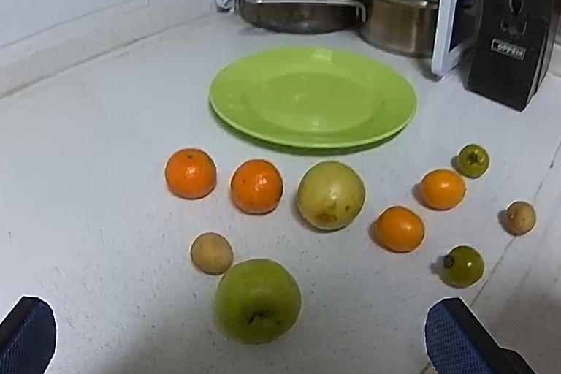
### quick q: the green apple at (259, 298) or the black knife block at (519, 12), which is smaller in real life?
The green apple.

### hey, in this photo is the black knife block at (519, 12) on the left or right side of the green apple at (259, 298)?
Right.

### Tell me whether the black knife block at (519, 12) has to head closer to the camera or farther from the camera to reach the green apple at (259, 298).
Closer.

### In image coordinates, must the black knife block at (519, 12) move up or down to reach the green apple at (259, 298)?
Down.

